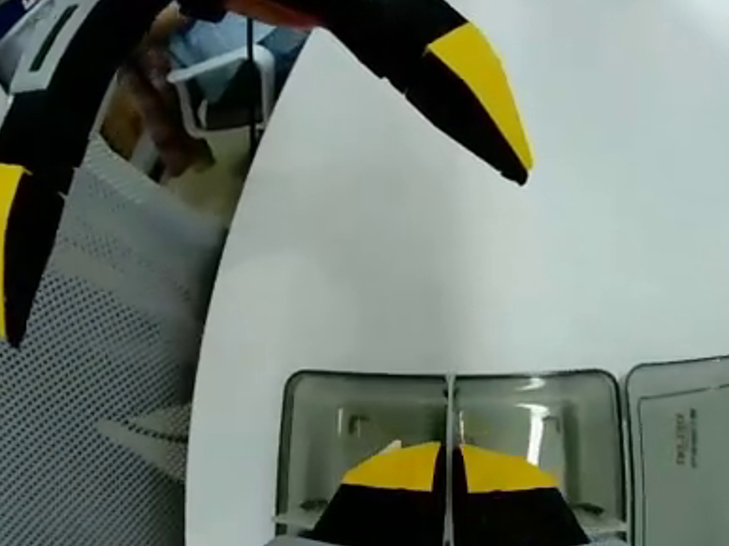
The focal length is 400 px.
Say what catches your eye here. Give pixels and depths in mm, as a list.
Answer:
- box (364, 420): 167 mm
- lid (722, 467): 93 mm

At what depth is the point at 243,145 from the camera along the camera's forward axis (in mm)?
1314

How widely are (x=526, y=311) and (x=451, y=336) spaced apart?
0.121ft

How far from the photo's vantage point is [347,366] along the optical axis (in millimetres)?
182

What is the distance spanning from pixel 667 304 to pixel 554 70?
7.63 inches

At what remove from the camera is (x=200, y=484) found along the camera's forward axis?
0.563 ft

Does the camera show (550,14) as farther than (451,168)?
Yes

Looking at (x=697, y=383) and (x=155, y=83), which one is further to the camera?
(x=155, y=83)

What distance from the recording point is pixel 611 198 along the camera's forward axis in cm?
18.7

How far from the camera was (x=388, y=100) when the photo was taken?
0.861 ft

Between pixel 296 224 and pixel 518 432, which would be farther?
pixel 296 224

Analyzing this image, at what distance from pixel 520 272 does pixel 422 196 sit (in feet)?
0.227

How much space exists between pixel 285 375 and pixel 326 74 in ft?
0.776

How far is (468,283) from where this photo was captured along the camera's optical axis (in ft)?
0.609

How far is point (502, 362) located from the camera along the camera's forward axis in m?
0.164

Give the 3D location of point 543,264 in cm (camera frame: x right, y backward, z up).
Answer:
(8.7, -18.0, 0.4)

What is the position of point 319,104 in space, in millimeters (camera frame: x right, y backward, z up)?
(-38, -278, 124)

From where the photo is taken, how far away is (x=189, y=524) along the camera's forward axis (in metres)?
0.163
